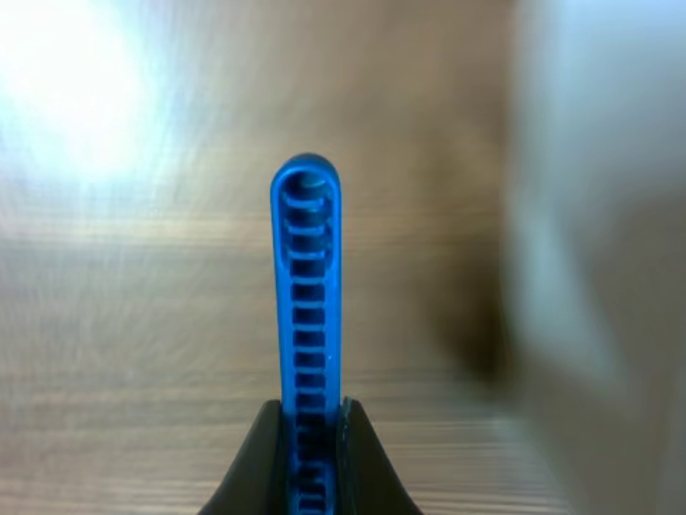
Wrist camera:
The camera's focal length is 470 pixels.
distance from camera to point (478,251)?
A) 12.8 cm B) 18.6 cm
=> B
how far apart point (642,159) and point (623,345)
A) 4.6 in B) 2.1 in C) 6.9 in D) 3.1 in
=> D
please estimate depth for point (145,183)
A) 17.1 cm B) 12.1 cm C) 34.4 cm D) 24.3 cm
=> A
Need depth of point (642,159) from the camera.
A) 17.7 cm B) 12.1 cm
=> A
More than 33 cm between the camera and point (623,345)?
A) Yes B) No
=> B
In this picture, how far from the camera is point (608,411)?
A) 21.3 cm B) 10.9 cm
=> A
